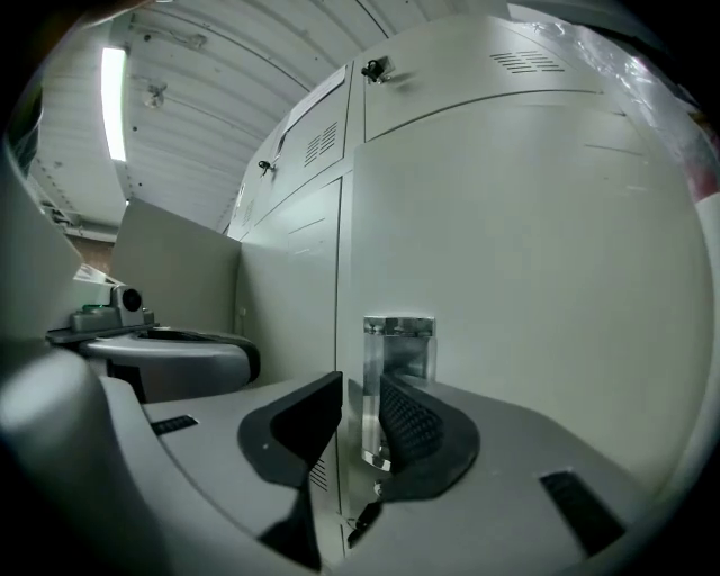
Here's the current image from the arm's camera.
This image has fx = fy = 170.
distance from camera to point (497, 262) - 2.8 inches
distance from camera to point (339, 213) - 6.0 inches
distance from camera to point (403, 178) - 4.2 inches
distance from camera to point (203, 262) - 9.6 inches
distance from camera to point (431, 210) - 3.7 inches
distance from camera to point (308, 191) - 7.5 inches
